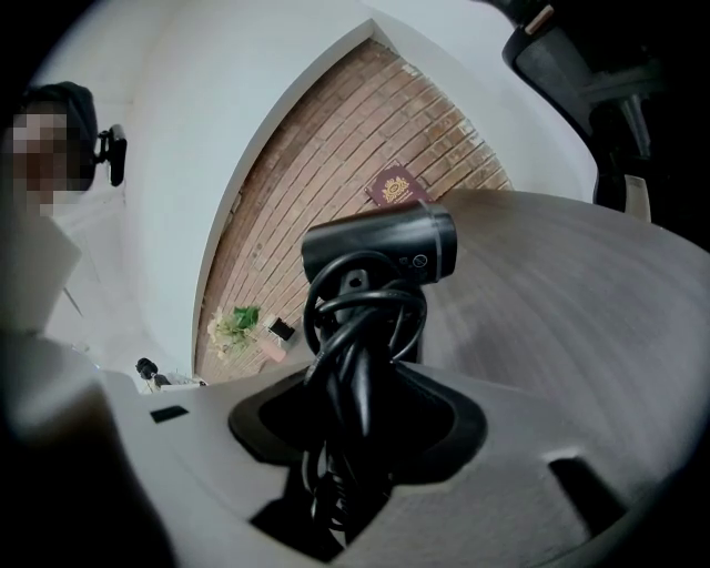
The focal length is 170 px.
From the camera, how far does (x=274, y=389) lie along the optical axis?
0.07 m

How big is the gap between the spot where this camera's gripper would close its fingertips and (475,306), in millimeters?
168

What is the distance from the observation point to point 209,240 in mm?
725

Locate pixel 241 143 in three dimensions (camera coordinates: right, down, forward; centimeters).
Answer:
(-44.1, -52.5, 47.0)

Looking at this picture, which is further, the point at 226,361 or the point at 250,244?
the point at 250,244

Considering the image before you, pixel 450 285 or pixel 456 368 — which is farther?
pixel 450 285

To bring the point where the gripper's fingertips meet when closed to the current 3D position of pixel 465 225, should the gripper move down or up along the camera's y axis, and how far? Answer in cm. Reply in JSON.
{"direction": "up", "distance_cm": 16.5}

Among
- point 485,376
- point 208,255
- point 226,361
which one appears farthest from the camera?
point 208,255

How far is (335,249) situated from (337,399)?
0.10 m

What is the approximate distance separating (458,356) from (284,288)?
0.94 m

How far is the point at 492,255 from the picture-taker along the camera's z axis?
20.1 centimetres

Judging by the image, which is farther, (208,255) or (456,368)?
(208,255)

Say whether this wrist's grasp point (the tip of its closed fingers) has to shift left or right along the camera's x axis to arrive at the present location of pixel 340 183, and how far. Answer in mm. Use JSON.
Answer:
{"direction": "left", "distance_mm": 52}

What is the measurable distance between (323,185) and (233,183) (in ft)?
1.34

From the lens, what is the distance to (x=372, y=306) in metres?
0.10

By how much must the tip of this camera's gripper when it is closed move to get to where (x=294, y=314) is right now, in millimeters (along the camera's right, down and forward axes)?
(-374, 179, 909)

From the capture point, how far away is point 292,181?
0.65 metres

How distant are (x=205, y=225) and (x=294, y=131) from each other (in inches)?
24.89

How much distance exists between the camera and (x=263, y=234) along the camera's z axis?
0.80 m

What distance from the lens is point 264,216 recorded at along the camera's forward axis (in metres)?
0.75

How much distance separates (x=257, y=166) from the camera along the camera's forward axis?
63.5 cm

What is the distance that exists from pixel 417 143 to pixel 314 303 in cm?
70.9

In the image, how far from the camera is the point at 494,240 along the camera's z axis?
0.22 m

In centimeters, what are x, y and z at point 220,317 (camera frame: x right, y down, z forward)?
(-51.0, 15.1, 52.6)

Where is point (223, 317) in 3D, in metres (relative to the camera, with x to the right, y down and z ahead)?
(-0.500, 0.152, 0.535)

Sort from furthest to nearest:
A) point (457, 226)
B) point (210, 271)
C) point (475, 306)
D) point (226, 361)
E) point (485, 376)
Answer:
1. point (210, 271)
2. point (226, 361)
3. point (457, 226)
4. point (475, 306)
5. point (485, 376)

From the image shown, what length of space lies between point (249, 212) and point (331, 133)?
0.55 meters
